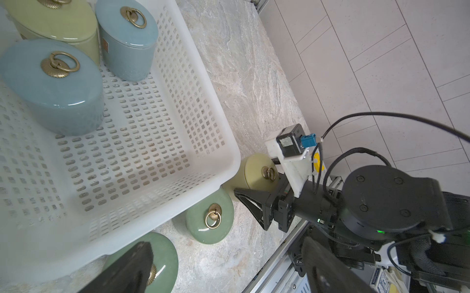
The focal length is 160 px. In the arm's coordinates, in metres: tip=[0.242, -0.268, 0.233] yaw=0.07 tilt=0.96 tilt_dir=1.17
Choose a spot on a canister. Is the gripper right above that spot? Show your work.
Canister: pixel (128, 25)
Going straight down, the gripper lands at: (155, 227)
Error right in the image ≈ -0.089 m
Error up in the image ≈ 0.251 m
Image right, in the arm's axes = (cos(yaw), sin(yaw)) = (cos(0.07), sin(0.07)) = (0.998, 0.070)
Image up, in the arm's axes = (-sin(yaw), cos(yaw)) = (-0.070, 0.998)
Move = error right × image right + error up × image up = -0.089 × (0.998, 0.070) + 0.251 × (-0.070, 0.998) = (-0.106, 0.244) m
New position = tip + move = (0.242, -0.268) + (-0.106, 0.244) = (0.136, -0.024) m
Distance to move = √((-0.106)² + 0.244²) = 0.266 m
Lined up (within 0.02 m)? 0.266 ≥ 0.02, so no
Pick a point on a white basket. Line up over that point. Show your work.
White basket: pixel (90, 189)
Going straight down, the gripper lands at: (155, 227)
Error right in the image ≈ -0.096 m
Error up in the image ≈ 0.050 m
Image right, in the arm's axes = (cos(yaw), sin(yaw)) = (cos(0.07), sin(0.07)) = (0.998, 0.070)
Image up, in the arm's axes = (-sin(yaw), cos(yaw)) = (-0.070, 0.998)
Move = error right × image right + error up × image up = -0.096 × (0.998, 0.070) + 0.050 × (-0.070, 0.998) = (-0.099, 0.043) m
New position = tip + move = (0.242, -0.268) + (-0.099, 0.043) = (0.143, -0.225) m
Distance to move = √((-0.099)² + 0.043²) = 0.108 m
Lined up already (within 0.02 m)? 0.108 ≥ 0.02, so no
